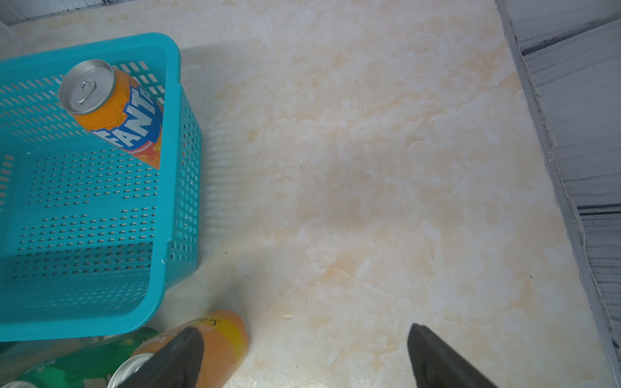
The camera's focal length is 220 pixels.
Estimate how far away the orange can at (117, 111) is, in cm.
20.4
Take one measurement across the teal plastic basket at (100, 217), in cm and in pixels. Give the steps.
Actual size: about 26.5 cm
Edge pixels: (100, 42), (100, 335)
Size in the image = 335 - 42 = 293 px
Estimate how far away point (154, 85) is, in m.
0.255
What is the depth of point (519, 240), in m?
0.238
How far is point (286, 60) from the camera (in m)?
0.319
